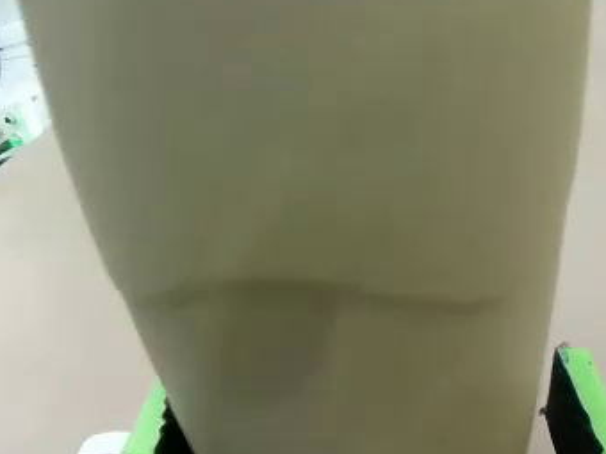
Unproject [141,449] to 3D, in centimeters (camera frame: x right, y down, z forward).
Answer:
(-2.8, 3.8, 10.4)

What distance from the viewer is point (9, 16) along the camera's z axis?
2.415ft

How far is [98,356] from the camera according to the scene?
0.818 ft

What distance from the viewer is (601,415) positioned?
0.102 m

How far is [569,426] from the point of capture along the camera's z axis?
11.3cm

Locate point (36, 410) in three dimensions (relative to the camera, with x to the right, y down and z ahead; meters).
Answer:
(-0.101, 0.070, 0.224)

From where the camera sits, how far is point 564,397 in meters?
0.120

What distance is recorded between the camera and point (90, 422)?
217 mm

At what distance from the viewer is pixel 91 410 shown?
222mm

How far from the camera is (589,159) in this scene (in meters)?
0.336

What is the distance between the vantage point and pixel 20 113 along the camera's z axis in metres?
0.791
